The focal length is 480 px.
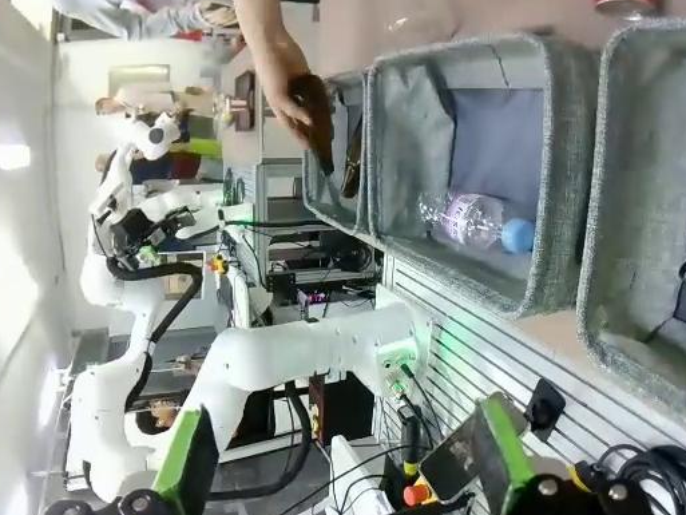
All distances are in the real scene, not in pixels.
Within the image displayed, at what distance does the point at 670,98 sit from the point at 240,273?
86.16 inches

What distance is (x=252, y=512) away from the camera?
2662mm

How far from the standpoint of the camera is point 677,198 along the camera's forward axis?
28.5 cm

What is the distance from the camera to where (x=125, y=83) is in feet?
14.694

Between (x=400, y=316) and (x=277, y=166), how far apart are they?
1369mm

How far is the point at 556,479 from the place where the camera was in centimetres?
10.6

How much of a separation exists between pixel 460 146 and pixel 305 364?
0.501 meters

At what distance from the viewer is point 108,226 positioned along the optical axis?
802 millimetres

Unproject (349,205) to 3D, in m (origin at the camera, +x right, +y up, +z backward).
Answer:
(0.012, 0.092, -0.847)

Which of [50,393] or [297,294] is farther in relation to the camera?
[50,393]

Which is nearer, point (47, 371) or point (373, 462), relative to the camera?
point (373, 462)

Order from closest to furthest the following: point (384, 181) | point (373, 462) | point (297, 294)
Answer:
point (384, 181) < point (373, 462) < point (297, 294)

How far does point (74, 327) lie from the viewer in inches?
182.53

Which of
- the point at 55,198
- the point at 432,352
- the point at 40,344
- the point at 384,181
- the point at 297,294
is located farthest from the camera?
the point at 55,198

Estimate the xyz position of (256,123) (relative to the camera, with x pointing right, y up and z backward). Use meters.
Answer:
(-0.370, 0.578, -2.009)

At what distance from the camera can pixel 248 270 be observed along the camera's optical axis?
2281 millimetres

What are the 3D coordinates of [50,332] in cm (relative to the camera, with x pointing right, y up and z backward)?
(-268.2, -65.3, -383.8)

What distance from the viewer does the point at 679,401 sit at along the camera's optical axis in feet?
0.744

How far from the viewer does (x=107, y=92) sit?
173.21 inches

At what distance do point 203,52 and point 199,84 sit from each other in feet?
1.175

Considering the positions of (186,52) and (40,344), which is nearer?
(40,344)

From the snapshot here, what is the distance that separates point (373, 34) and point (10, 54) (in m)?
3.813

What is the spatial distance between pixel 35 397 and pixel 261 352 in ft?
11.364
